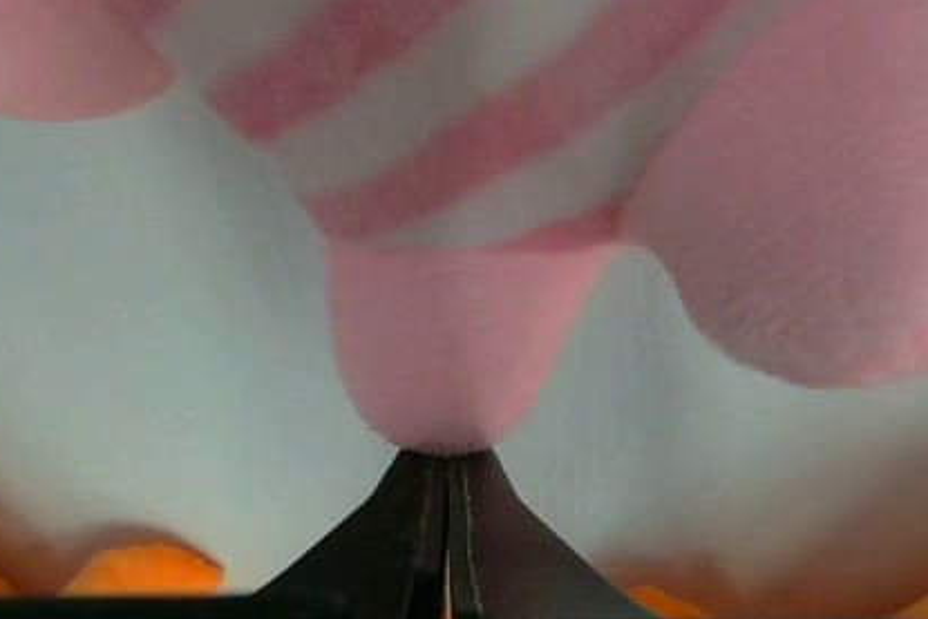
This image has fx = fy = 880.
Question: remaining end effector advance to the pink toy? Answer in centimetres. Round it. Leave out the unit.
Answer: 1

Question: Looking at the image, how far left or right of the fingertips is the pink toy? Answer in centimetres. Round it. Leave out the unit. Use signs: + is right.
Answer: 1

